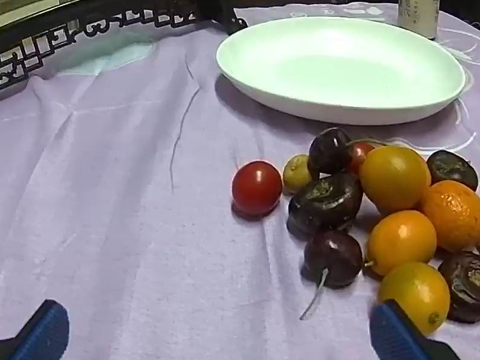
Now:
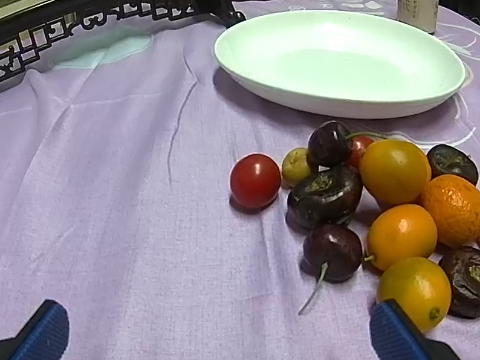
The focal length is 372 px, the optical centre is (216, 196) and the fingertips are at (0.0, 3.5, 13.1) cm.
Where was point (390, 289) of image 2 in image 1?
[391, 291]
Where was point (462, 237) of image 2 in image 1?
[462, 241]
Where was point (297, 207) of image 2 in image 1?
[298, 213]
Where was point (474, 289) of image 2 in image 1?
[473, 294]
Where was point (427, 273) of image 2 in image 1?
[426, 277]
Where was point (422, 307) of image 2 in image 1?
[421, 310]
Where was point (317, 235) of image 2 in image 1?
[318, 241]
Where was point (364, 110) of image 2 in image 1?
[365, 116]
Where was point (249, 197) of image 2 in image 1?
[251, 203]
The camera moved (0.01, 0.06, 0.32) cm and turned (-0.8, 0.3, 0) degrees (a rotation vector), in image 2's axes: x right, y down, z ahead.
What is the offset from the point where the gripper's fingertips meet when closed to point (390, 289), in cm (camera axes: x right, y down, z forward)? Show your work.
Match in image 1: (391, 291)
Lens distortion: too large to triangulate
Depth by eye ~ 14.9 cm
Right of the camera ~ 7.8 cm
Down from the camera ~ 4.1 cm
From the fingertips = (right, down, depth) - fingertips = (7.8, 4.1, 14.9) - (0.0, 3.5, 13.1) = (7.8, 0.6, 1.8) cm
If I closed now, would that point be between the fingertips? no
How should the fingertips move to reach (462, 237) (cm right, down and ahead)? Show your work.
Match in image 1: (462, 241)
Lens distortion: too large to triangulate
Depth by eye ~ 17.0 cm
Right of the camera ~ 13.4 cm
Down from the camera ~ 2.2 cm
From the fingertips = (right, down, depth) - fingertips = (13.4, 2.2, 17.0) - (0.0, 3.5, 13.1) = (13.4, -1.3, 3.9) cm
If I closed now, would that point be between the fingertips? no
